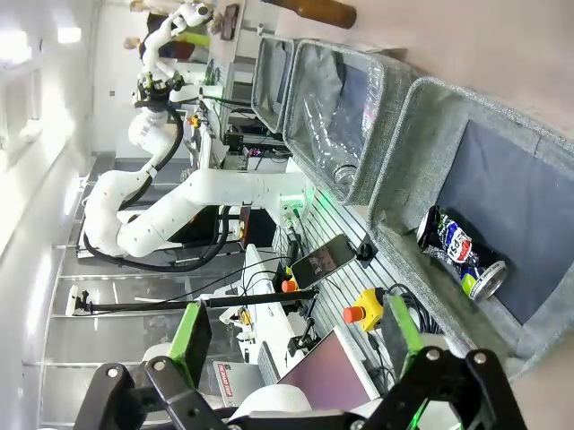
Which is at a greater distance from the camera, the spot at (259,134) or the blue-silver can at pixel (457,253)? spot at (259,134)
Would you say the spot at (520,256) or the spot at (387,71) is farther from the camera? spot at (387,71)
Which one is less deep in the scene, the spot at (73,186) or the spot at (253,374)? spot at (253,374)
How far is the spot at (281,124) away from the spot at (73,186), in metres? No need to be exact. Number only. 4.49
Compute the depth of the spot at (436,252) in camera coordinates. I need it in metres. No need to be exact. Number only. 0.38
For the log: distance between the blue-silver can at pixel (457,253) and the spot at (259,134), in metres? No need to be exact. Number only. 2.49
